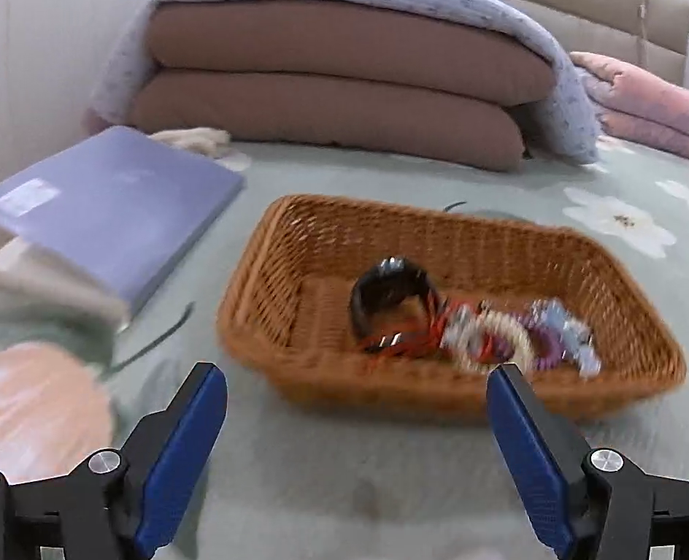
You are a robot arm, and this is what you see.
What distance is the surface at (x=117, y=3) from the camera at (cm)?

That's 129.9 cm.

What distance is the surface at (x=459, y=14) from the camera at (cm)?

55.0 cm or so.

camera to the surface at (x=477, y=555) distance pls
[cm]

I'd estimate 18.9 cm.

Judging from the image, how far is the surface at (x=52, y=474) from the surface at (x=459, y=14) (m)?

Approximately 0.687 m.

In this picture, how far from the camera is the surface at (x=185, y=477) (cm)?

Estimated at 8.6 cm.

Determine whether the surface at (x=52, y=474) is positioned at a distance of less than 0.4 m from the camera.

yes

